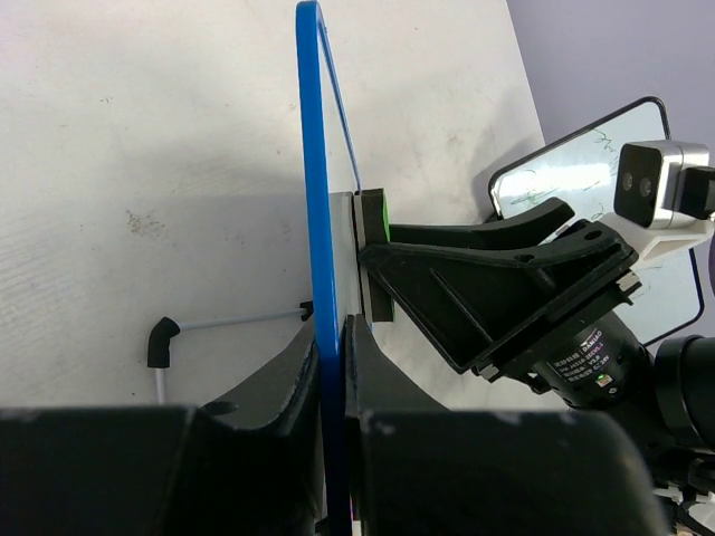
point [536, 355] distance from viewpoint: 22.1cm.
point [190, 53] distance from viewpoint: 26.2cm.
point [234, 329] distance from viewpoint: 26.3cm.
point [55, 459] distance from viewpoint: 3.1cm.
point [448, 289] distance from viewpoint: 22.1cm.
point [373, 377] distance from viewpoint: 8.9cm.
